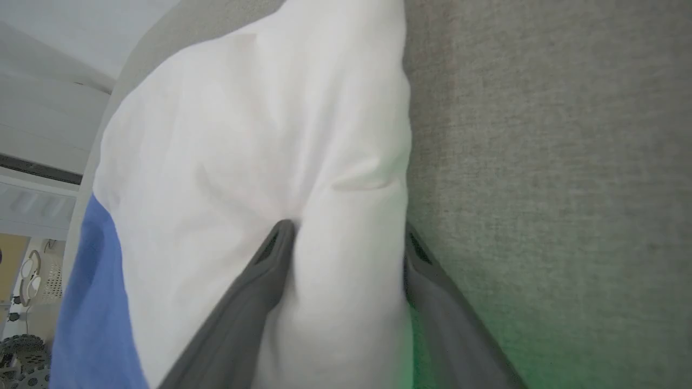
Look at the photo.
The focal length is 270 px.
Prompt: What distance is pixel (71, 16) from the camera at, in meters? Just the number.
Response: 0.495

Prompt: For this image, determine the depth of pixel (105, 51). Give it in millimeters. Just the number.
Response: 581

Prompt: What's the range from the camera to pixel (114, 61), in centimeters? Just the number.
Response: 61.2

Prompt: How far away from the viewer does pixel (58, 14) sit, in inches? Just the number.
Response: 19.2

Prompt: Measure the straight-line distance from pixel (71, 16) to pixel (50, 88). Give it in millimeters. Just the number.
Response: 332

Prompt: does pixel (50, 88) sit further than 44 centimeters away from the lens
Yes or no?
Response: Yes

